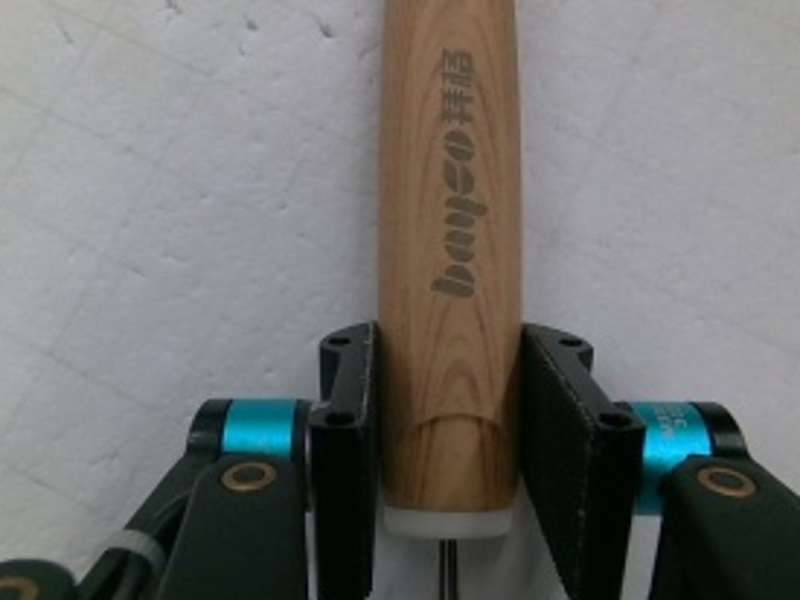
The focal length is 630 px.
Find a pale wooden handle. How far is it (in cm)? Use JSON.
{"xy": [452, 161], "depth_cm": 8.5}
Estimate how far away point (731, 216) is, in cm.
11.6
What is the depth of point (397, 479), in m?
0.086
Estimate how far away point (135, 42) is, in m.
0.121
